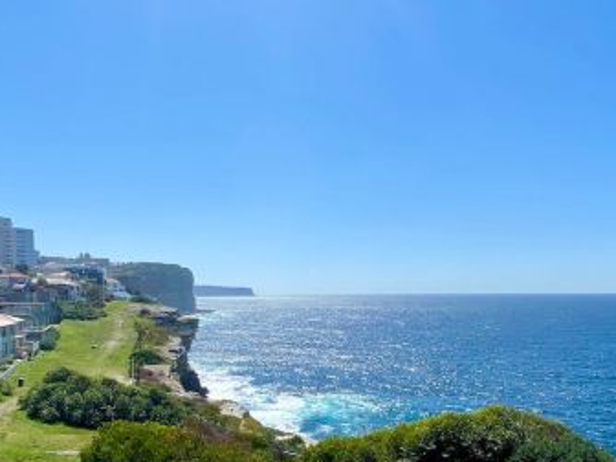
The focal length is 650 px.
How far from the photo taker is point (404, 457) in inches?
512

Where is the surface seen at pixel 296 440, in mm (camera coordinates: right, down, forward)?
(-595, 10337, 30403)

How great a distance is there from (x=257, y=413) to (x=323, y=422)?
6654mm

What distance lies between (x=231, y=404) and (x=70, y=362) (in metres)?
13.4

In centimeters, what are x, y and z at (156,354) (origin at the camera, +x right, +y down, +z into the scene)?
(-1305, 1101, 5495)

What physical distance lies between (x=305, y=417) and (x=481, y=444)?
39.8m

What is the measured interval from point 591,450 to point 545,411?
4385 centimetres

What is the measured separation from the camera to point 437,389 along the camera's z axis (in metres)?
66.1

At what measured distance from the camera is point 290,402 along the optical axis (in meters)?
58.4

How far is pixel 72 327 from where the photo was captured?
7653 cm

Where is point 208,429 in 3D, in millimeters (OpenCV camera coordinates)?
(-3883, 7831, 24297)

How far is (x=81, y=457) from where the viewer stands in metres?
16.0

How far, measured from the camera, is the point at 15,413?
27.5m

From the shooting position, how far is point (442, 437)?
12.6 metres

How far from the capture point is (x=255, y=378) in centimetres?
7577

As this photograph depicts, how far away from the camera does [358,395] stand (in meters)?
63.5
